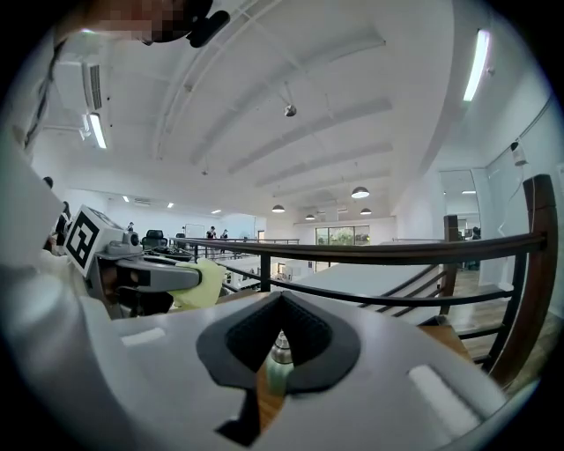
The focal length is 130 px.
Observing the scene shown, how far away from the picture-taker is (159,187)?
345.7cm

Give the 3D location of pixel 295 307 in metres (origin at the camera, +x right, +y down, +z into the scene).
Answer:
(0.011, 0.058, 0.086)

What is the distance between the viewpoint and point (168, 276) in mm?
122

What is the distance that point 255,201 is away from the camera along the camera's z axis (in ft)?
18.370

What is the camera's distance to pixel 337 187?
5.167 m

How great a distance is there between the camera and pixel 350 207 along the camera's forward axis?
19.373ft

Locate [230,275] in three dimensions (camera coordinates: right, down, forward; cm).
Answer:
(-171.9, 170.3, 425.4)

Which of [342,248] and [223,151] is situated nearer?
[342,248]

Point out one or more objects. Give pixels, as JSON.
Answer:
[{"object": "bottle", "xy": [278, 365]}]

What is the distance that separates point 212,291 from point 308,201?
6.527 metres

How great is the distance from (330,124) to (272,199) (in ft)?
12.890

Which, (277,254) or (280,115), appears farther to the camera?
(280,115)

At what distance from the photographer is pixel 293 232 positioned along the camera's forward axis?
248.45 inches

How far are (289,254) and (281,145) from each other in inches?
139.64

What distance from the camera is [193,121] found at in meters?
2.259

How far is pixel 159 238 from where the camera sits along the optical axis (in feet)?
6.728

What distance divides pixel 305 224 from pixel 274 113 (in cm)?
491.3
